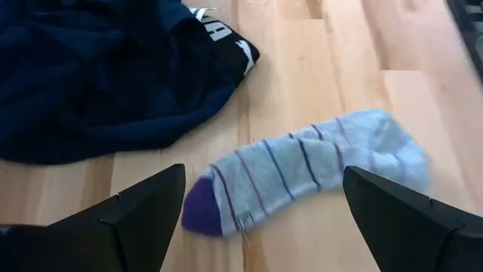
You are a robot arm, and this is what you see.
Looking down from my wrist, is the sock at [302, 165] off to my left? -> Nope
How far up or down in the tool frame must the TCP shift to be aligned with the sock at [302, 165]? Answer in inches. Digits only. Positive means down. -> 1.4
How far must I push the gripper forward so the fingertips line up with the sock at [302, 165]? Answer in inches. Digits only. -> 3.4
